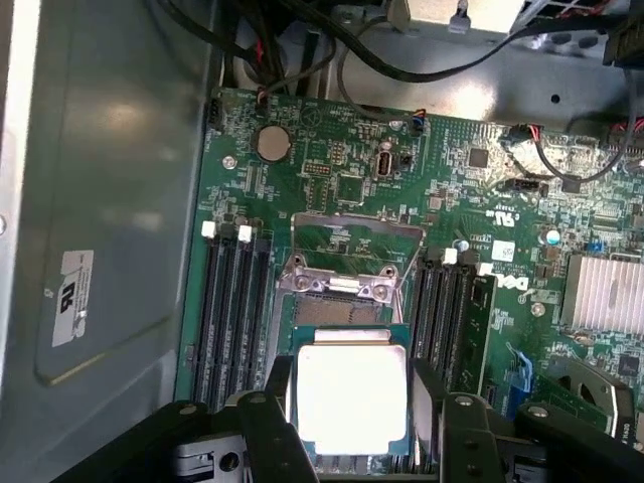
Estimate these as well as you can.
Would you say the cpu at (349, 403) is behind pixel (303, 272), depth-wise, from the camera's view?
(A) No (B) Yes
(A)
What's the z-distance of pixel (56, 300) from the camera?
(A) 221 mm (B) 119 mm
(B)
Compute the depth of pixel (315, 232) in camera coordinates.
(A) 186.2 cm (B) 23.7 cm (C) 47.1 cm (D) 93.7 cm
(B)
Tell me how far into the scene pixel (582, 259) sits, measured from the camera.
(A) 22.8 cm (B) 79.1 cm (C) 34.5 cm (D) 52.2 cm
(A)
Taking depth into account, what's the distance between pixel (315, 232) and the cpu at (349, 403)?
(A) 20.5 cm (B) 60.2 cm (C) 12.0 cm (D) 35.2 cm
(C)
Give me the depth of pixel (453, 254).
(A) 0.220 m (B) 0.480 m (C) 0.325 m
(A)
